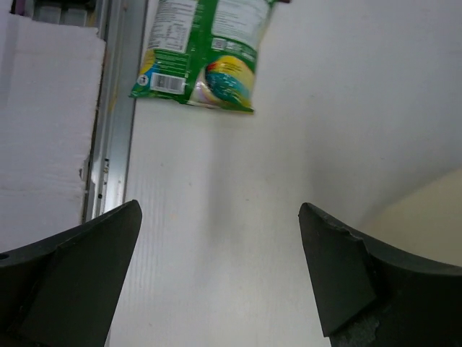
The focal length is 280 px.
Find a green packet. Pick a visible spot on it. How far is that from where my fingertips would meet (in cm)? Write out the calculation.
Where the fingertips would meet: pixel (219, 209), depth ≈ 14.9 cm
Green packet: pixel (201, 56), depth ≈ 29.7 cm
Forward = object depth - fingertip depth = 29.7 - 14.9 = 14.8 cm
Right of the fingertips ≈ -2.6 cm
Down from the fingertips ≈ -14.5 cm
Distance = √(forward² + right² + down²) = √(14.8² + (-2.6)² + (-14.5)²) = 20.9 cm
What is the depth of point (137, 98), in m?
0.320
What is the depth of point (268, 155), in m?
0.324
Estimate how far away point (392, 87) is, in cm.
34.3
